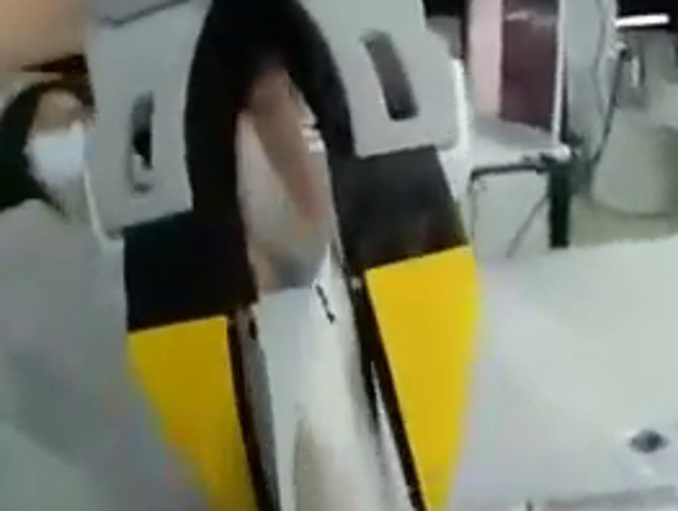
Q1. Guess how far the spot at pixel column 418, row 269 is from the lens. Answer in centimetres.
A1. 9.9

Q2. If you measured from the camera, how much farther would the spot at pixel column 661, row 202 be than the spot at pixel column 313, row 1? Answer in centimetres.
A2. 292.6

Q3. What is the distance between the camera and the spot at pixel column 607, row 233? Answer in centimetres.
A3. 309.4

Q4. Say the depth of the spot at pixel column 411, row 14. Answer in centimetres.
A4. 12.1

